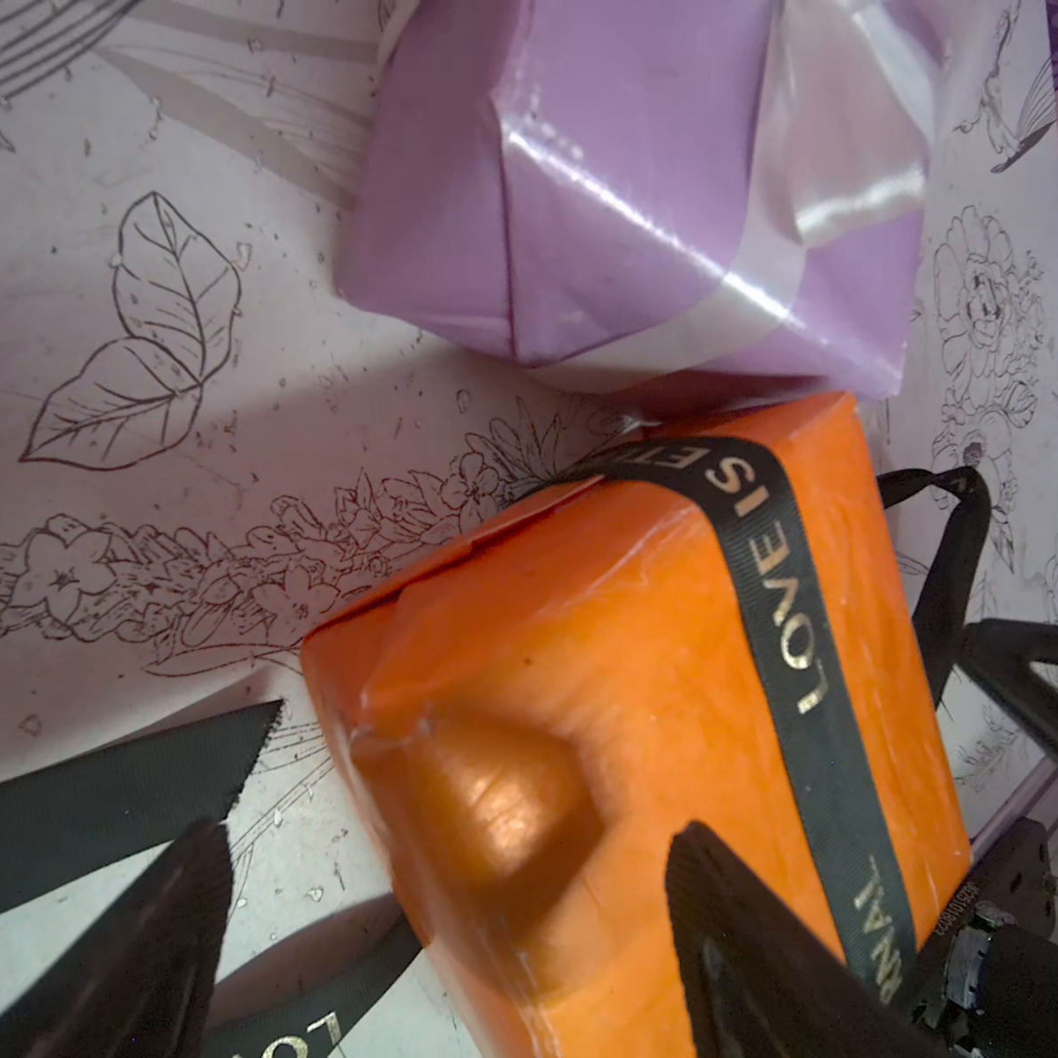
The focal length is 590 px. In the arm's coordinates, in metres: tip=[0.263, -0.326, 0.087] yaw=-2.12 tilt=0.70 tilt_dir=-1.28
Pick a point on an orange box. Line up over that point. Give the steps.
Orange box: pixel (538, 692)
Spot straight below the gripper: (455, 854)
Offset right in the picture ~ 0.013 m
Offset up in the picture ~ 0.023 m
Picture right, in the arm's axes = (cos(yaw), sin(yaw)) = (cos(-2.12), sin(-2.12)) = (-0.522, -0.853)
Picture up, in the arm's axes = (-sin(yaw), cos(yaw)) = (0.853, -0.522)
Move = offset right * picture right + offset up * picture up = 0.013 * (-0.522, -0.853) + 0.023 * (0.853, -0.522) = (0.013, -0.023) m
Goal = tip + move = (0.263, -0.326) + (0.013, -0.023) = (0.276, -0.349) m
Length of the move = sqrt(0.013**2 + (-0.023)**2) = 0.026 m
Lined up already (within 0.02 m)? 0.026 >= 0.02, so no
